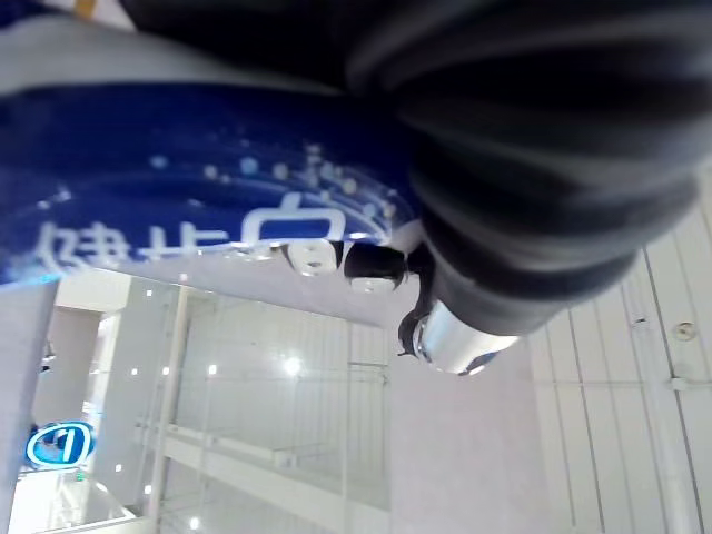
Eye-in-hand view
[INFO] distance camera to the blue tube located at <210, 168>: 5.1 centimeters
[INFO] the surface at <536, 318>-the surface at <154, 31> closer to camera: the surface at <154, 31>
[INFO] farther object (the surface at <303, 206> | the surface at <450, 358>): the surface at <450, 358>
